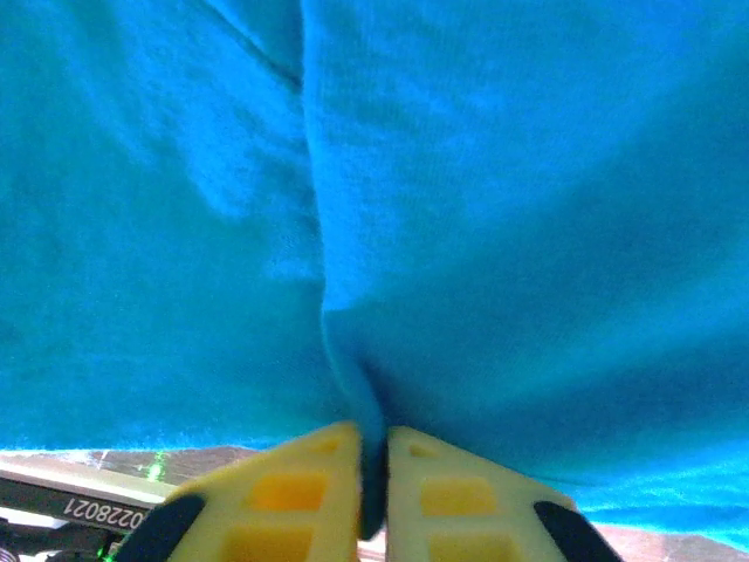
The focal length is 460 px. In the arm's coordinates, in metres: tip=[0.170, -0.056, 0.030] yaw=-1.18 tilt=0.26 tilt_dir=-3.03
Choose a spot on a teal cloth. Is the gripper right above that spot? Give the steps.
Teal cloth: pixel (469, 234)
Going straight down, the gripper lands at: (374, 452)
Gap right in the picture ≈ 0.015 m
Gap up in the picture ≈ 0.045 m
Picture right, in the arm's axes = (cos(yaw), sin(yaw)) = (cos(-1.18), sin(-1.18)) = (0.381, -0.925)
Picture up, in the arm's axes = (-sin(yaw), cos(yaw)) = (0.925, 0.381)
Move = gap right × picture right + gap up × picture up = 0.015 × (0.381, -0.925) + 0.045 × (0.925, 0.381) = (0.047, 0.003) m
New position = tip + move = (0.170, -0.056) + (0.047, 0.003) = (0.217, -0.053) m
Distance to move = √(0.047² + 0.003²) = 0.047 m
Lined up (within 0.02 m)? 0.047 ≥ 0.02, so no
